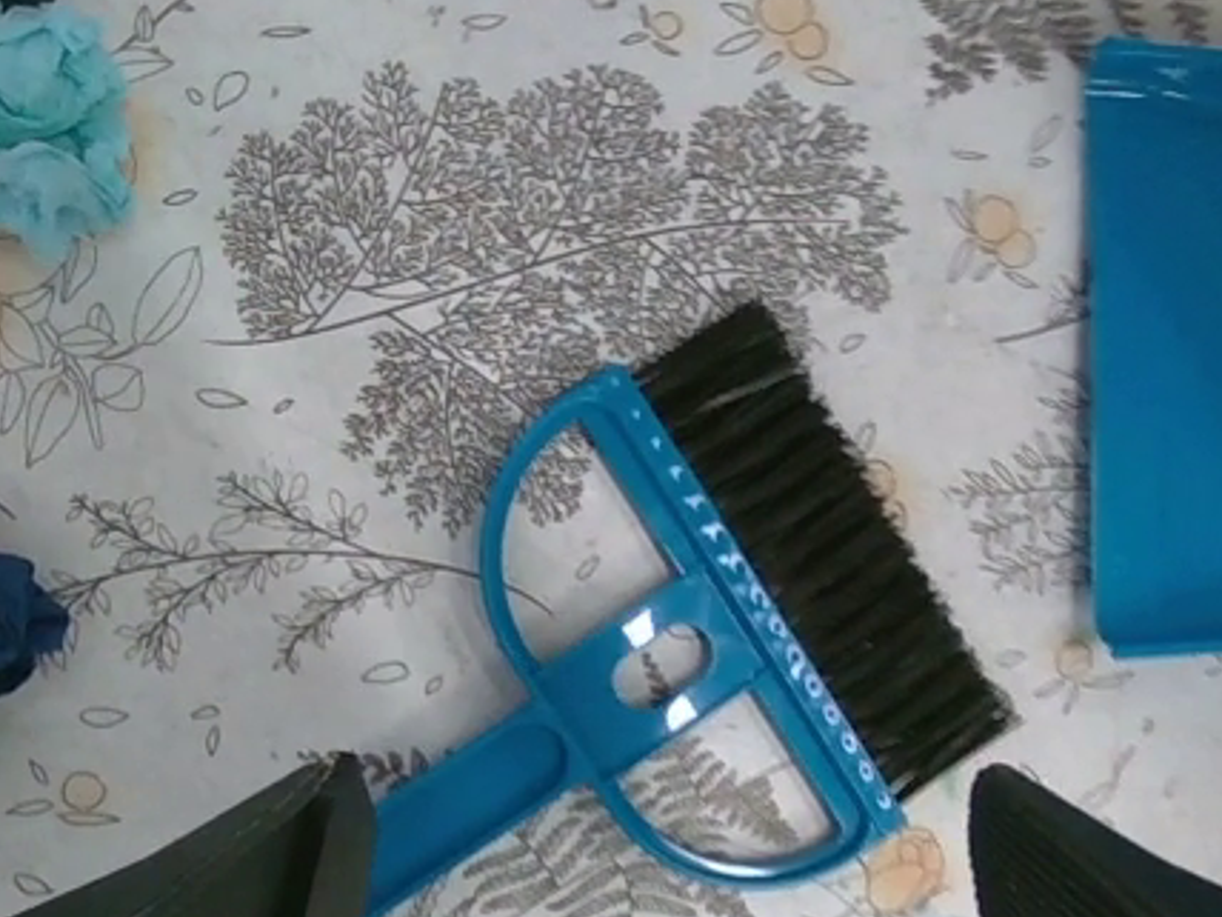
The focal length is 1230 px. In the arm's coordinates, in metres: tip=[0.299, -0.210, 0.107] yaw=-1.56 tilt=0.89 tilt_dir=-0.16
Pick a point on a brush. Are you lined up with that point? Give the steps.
Brush: at (720, 638)
Where the gripper would land, going straight down: (572, 722)
Gap right in the image ≈ 0.029 m
Gap up in the image ≈ 0.016 m
Image right, in the arm's axes = (cos(yaw), sin(yaw)) = (cos(-1.56), sin(-1.56)) = (0.011, -1.000)
Image up, in the arm's axes = (-sin(yaw), cos(yaw)) = (1.000, 0.011)
Move = gap right × image right + gap up × image up = 0.029 × (0.011, -1.000) + 0.016 × (1.000, 0.011) = (0.016, -0.029) m
Target = tip + move = (0.299, -0.210) + (0.016, -0.029) = (0.315, -0.239) m
Distance to move = √(0.016² + (-0.029)²) = 0.033 m
Lined up (within 0.02 m)? 0.033 ≥ 0.02, so no
